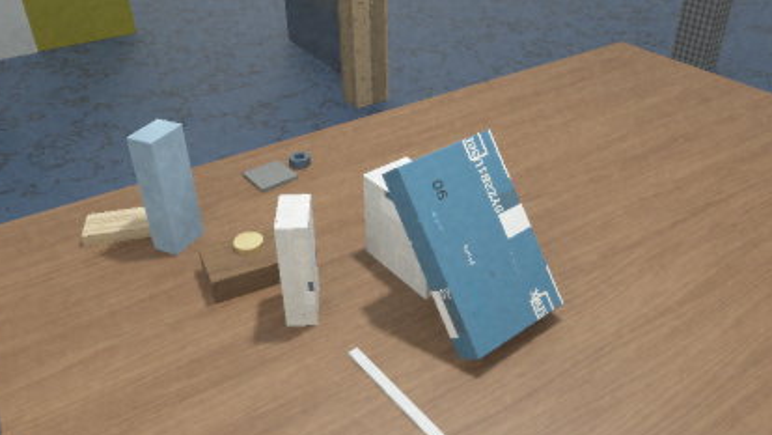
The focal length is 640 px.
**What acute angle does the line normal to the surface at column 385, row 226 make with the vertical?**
90 deg

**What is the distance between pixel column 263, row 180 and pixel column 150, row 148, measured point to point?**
8.3 in

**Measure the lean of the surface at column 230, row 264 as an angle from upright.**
90 deg

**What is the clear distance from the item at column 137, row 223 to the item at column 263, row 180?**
4.9 in

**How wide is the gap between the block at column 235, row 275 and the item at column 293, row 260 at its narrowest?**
0.6 in

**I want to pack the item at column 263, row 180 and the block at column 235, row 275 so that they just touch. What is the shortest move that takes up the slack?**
4.7 in

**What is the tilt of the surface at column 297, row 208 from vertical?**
89 deg

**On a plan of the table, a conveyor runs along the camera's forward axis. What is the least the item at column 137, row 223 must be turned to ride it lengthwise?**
77 deg

